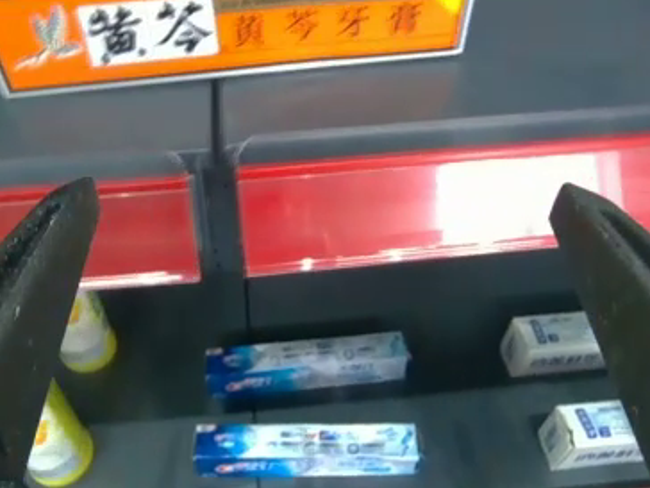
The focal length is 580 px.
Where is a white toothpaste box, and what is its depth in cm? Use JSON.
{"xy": [586, 435], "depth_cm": 51.2}
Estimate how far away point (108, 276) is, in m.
0.22
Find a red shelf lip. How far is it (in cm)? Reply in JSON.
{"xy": [415, 206], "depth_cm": 21.7}
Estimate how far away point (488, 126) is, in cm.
21.2
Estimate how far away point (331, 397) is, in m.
0.60
